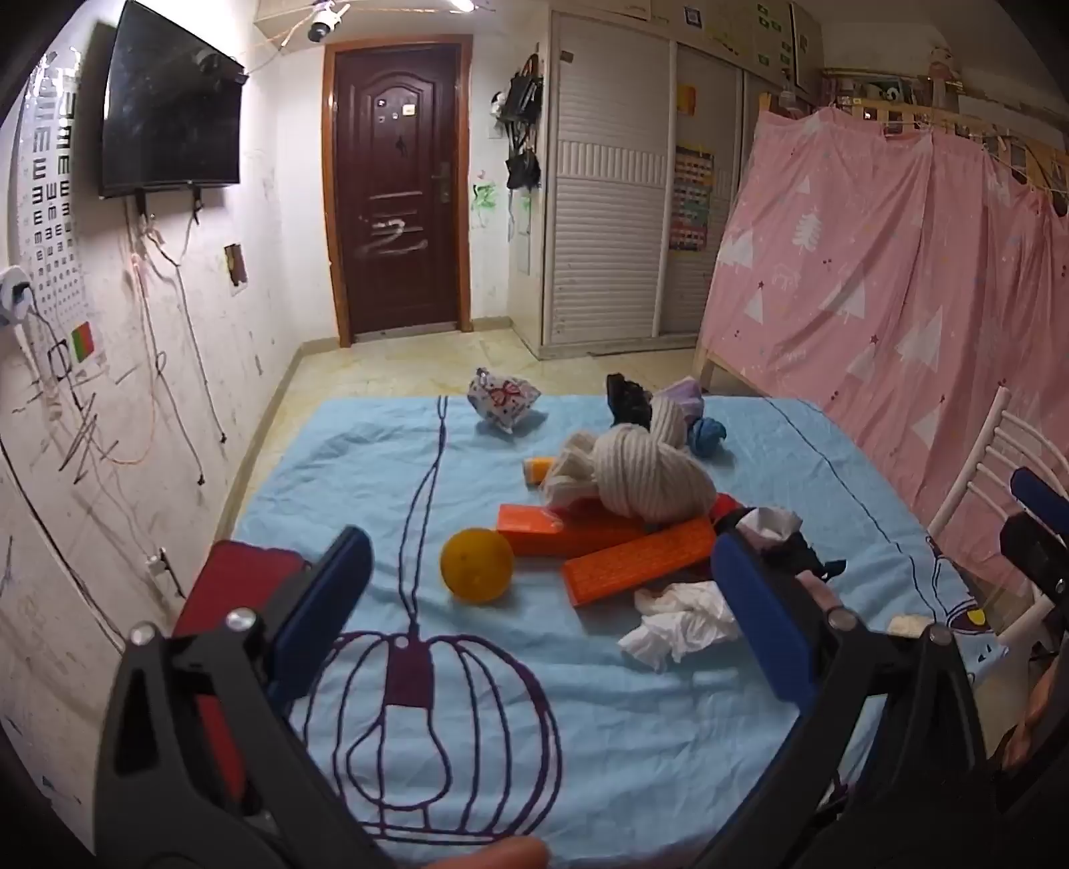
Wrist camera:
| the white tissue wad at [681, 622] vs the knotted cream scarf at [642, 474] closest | The white tissue wad |
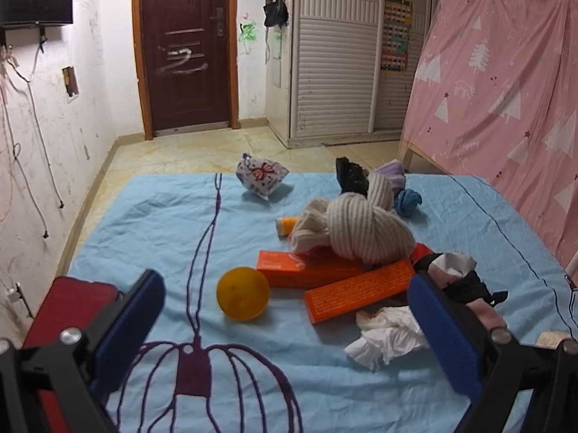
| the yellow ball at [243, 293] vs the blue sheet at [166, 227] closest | The yellow ball |
